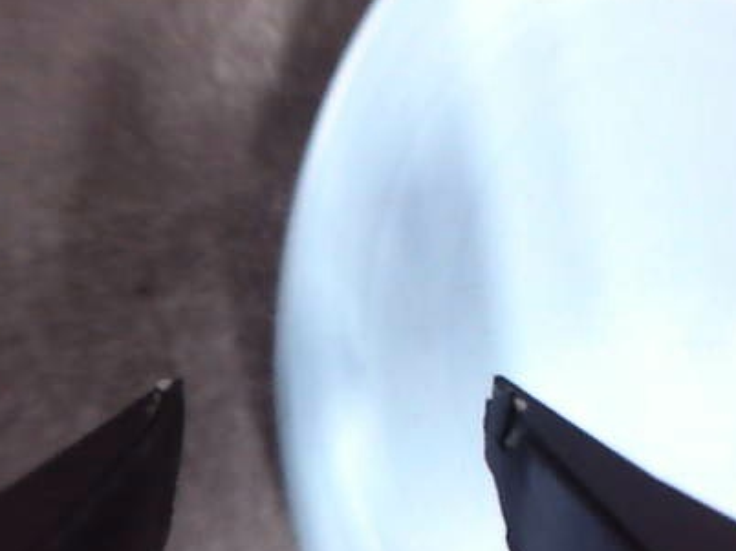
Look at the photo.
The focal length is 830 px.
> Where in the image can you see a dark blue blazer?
I can't see the dark blue blazer here.
